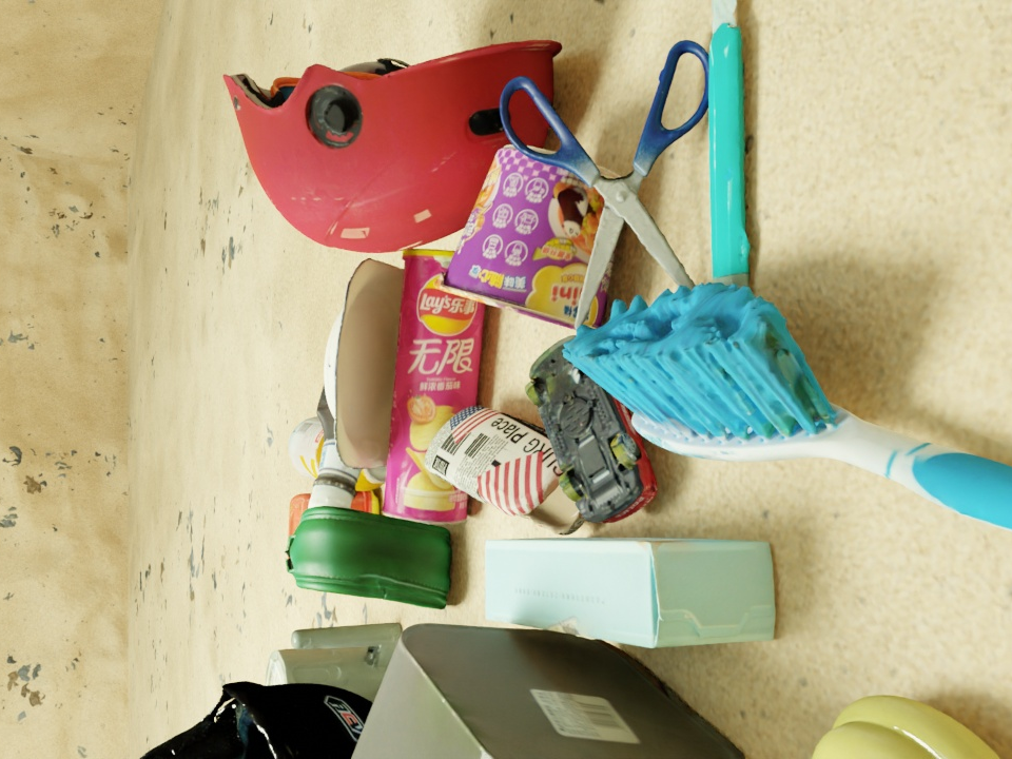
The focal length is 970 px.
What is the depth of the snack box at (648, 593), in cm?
53.4
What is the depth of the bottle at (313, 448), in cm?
95.5
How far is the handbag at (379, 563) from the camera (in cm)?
80.4
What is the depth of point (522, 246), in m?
0.56
